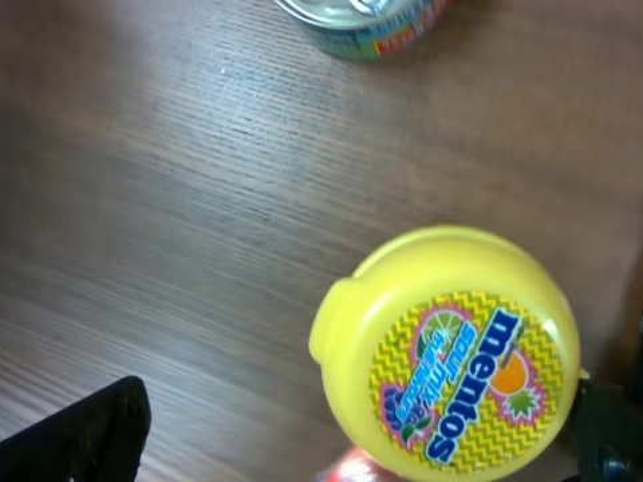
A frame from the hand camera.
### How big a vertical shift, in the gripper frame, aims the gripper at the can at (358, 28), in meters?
up by 0.075 metres

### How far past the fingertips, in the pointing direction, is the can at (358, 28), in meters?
0.095 metres

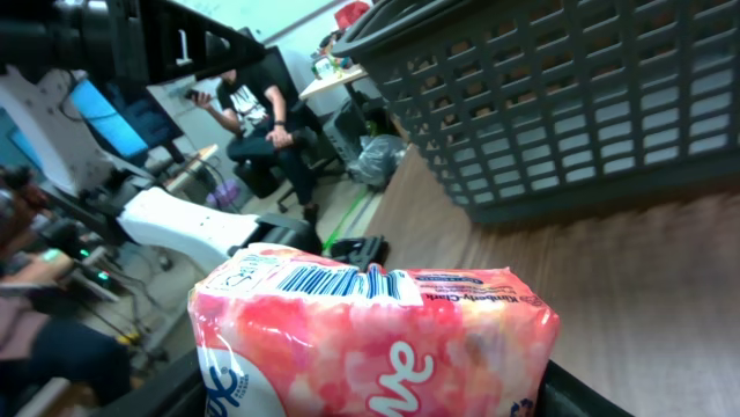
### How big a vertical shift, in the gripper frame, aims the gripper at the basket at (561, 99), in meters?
up by 0.019 metres

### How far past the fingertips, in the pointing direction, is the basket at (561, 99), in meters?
0.287 metres

